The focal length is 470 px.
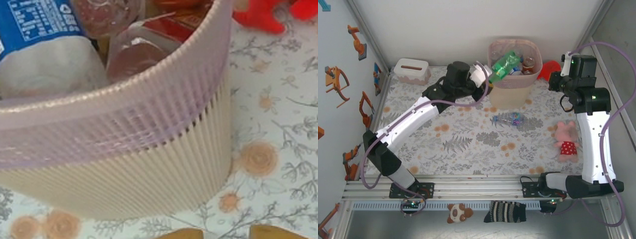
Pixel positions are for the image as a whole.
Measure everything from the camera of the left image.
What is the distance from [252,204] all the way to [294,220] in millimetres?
44

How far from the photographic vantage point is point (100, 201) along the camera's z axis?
1.371 ft

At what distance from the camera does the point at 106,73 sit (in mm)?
291

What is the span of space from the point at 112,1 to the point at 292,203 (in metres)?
0.276

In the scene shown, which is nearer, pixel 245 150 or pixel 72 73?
pixel 72 73

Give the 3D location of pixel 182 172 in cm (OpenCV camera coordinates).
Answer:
(1.9, 4.0, 37.1)

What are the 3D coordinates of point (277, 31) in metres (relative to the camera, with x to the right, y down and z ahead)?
(0.142, -0.105, 0.549)

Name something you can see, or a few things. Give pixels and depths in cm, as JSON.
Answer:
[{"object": "blue-label bottle", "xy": [24, 20], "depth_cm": 27.8}]

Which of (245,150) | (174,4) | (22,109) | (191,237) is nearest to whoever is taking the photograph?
(191,237)

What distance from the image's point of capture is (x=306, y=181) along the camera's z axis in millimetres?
478

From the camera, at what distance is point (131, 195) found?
1.353 ft

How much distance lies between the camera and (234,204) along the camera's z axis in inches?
19.12

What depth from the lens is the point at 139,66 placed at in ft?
0.928

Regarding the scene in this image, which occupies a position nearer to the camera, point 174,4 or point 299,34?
point 174,4

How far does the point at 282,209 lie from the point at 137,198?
15.2 centimetres

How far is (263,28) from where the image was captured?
554 mm

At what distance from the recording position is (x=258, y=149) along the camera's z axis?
0.503 m

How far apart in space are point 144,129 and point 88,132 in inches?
1.26
